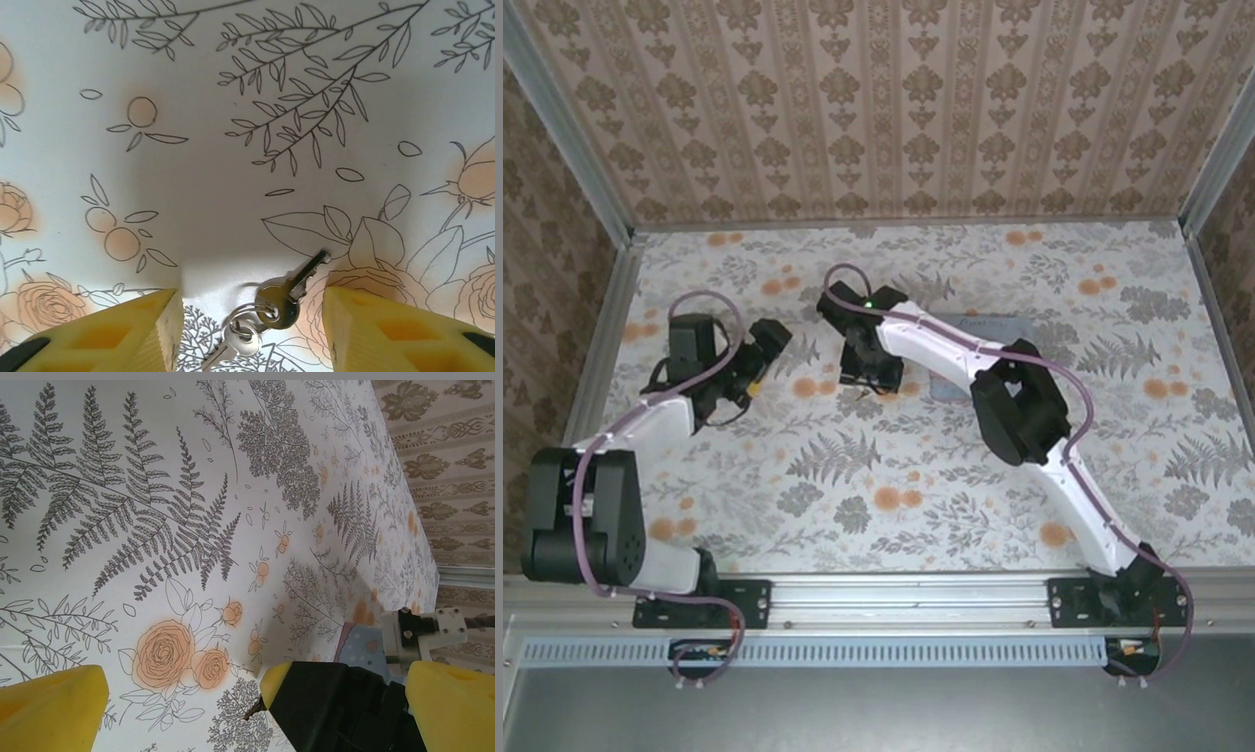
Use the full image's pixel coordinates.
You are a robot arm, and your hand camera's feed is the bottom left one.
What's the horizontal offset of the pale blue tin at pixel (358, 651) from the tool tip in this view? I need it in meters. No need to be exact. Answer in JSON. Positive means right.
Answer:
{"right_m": 0.12}
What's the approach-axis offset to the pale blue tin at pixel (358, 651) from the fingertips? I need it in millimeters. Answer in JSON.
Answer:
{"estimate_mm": 188}
